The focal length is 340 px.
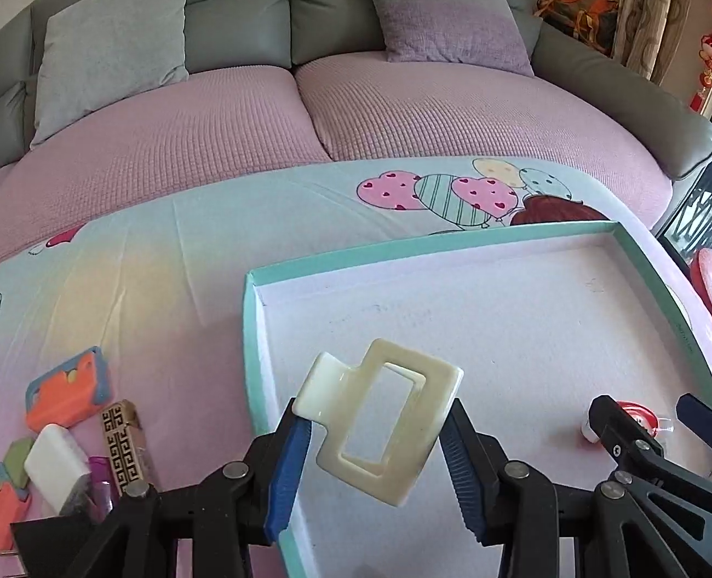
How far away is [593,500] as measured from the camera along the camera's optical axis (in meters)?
0.055

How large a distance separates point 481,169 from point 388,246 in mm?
186

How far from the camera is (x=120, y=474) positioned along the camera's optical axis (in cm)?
12.0

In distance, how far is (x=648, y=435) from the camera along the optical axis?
0.087 metres

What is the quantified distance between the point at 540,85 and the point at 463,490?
87.4 centimetres

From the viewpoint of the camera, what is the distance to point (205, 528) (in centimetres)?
5.2

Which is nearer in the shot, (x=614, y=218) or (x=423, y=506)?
(x=423, y=506)

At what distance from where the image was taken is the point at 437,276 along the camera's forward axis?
20.8 cm

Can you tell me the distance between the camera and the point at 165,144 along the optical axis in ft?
1.132

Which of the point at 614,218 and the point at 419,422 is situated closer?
the point at 419,422

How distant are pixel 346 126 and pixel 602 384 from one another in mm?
397

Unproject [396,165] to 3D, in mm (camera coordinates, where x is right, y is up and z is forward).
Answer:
(37, 118, 304)

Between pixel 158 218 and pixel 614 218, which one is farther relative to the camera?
pixel 614 218

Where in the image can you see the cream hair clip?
(384, 427)

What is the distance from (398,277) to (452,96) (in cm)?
39.6

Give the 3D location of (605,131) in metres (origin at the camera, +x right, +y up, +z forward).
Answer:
(0.496, 0.339, 0.490)

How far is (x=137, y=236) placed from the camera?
23.6 centimetres

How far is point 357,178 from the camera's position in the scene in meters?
0.285
